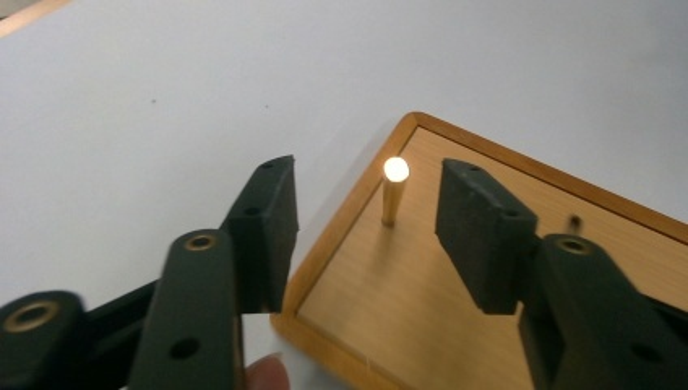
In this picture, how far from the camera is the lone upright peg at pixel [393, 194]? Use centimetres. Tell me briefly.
Estimated at 11.8 cm.
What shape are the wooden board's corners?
The board's visible corners are rounded.
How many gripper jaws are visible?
Two jaws
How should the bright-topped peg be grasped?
By its sides, then lift straight up
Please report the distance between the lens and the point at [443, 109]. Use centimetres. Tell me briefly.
Around 20.2 cm.
